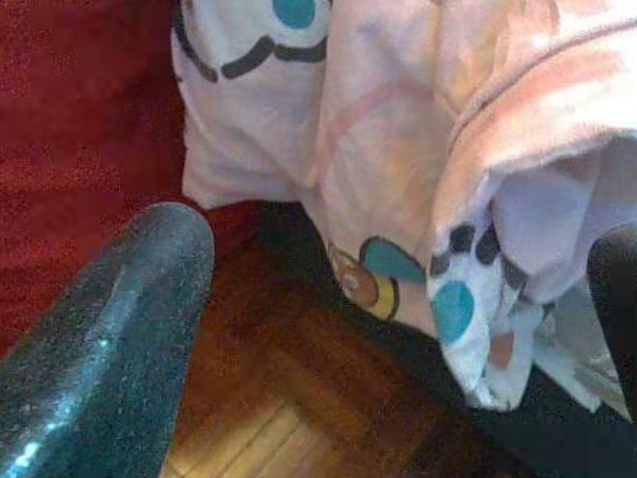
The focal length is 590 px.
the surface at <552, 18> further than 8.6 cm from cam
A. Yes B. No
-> A.
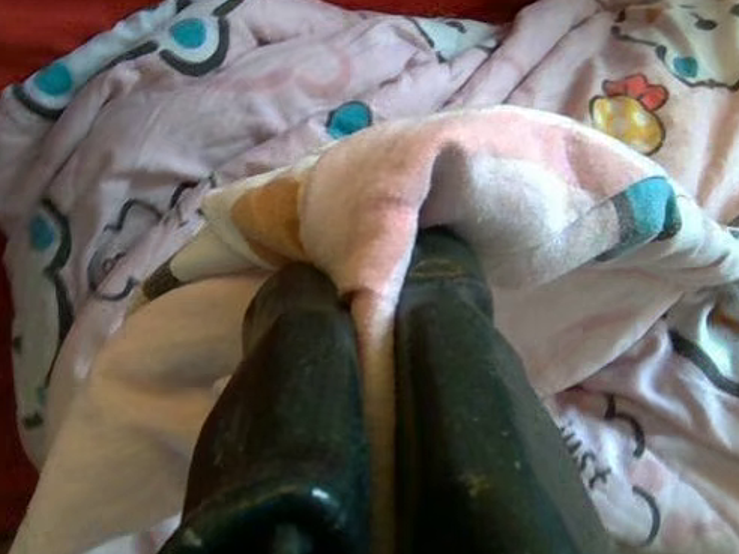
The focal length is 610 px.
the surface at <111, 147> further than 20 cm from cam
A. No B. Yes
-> B.
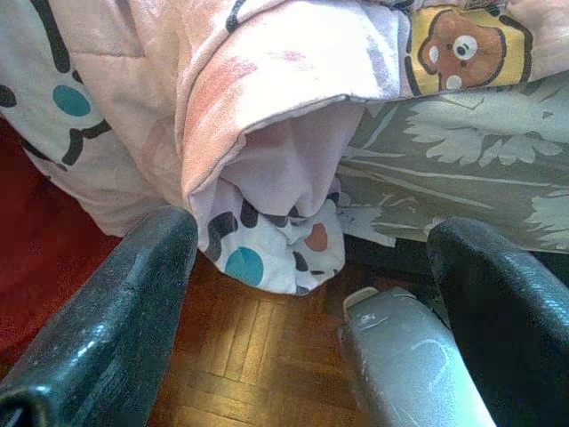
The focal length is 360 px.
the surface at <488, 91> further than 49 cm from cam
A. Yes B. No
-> B.
